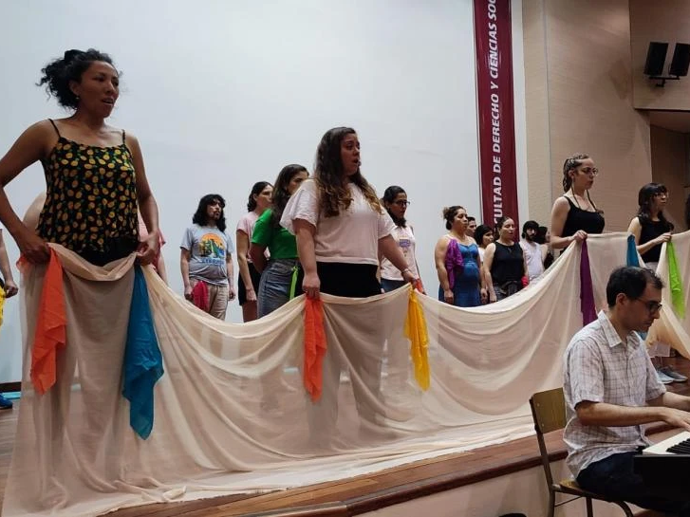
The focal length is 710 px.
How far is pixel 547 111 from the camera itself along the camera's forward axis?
26.4 ft

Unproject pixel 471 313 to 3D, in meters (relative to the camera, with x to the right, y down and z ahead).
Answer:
(0.62, 0.27, 3.42)

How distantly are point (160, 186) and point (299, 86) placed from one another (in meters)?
1.65

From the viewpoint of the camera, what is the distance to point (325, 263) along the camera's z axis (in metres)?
2.94

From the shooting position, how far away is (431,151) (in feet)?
24.1

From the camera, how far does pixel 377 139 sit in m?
6.98

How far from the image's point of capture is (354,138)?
9.71ft

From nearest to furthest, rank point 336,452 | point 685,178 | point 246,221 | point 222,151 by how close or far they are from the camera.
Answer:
1. point 336,452
2. point 246,221
3. point 222,151
4. point 685,178

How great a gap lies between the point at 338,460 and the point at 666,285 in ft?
9.05

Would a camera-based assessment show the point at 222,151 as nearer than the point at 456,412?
No

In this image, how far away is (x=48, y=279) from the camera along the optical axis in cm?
229

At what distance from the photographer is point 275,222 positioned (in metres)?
3.35

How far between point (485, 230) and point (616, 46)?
12.9 feet

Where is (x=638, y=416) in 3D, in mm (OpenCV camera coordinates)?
(859, 464, 2030)

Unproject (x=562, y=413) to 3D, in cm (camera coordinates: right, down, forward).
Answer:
(81, 58, 259)

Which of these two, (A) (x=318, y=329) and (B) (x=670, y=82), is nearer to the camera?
(A) (x=318, y=329)

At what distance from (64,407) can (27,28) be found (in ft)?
13.2

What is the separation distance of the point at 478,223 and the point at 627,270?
5.57m

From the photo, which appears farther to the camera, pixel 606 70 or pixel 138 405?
pixel 606 70

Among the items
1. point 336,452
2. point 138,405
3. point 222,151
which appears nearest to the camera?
point 138,405

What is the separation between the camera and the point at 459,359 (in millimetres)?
3368

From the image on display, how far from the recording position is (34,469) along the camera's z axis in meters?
2.24

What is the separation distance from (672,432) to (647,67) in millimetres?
6649
